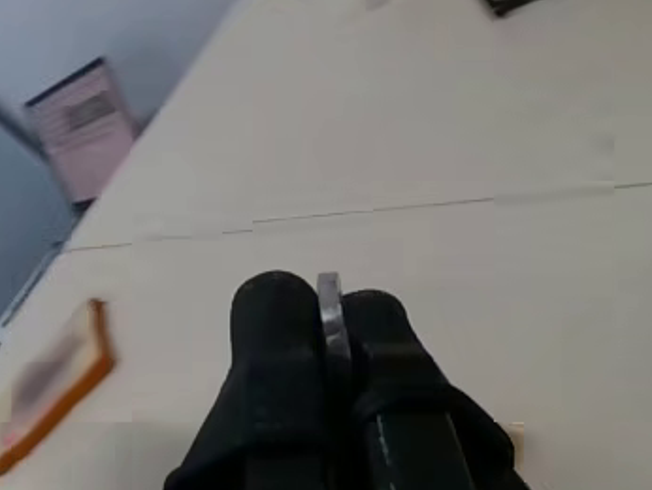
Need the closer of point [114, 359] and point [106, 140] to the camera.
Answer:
Point [114, 359]
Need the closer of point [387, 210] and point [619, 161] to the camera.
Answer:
Point [619, 161]
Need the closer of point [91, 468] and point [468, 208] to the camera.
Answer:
Point [468, 208]
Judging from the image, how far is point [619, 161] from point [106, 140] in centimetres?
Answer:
About 91.3 centimetres
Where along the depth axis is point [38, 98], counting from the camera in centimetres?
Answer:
About 120.3 centimetres
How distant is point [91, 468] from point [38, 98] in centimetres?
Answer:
About 92.3 centimetres
